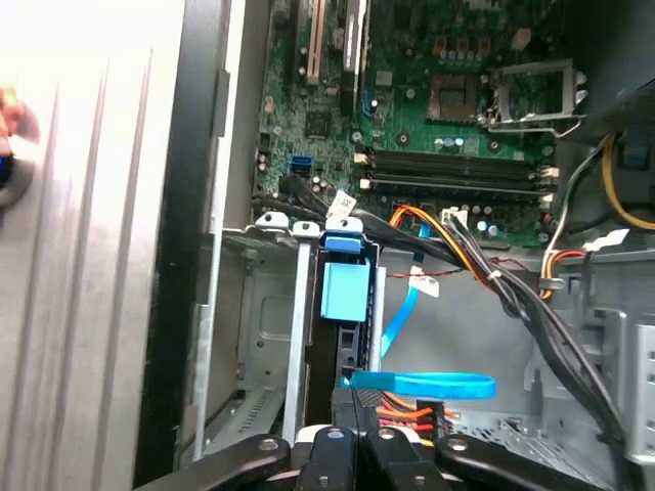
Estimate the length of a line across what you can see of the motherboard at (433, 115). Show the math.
Physical size ≈ 23.2 cm
Edges: (262, 99), (550, 126)
Apparent size = sqrt((550 - 262)^2 + (126 - 99)^2) = 289 px
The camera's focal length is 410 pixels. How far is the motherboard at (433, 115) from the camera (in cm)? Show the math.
Distance from the camera = focal length * physical size / apparent size = 410 * 23.2 / 289 = 32.9 cm
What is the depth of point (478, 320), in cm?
34.2
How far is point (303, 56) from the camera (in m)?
0.337
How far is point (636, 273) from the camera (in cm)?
22.8
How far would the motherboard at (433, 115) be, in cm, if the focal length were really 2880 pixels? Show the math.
Distance from the camera = focal length * physical size / apparent size = 2880 * 23.2 / 289 = 231.2 cm
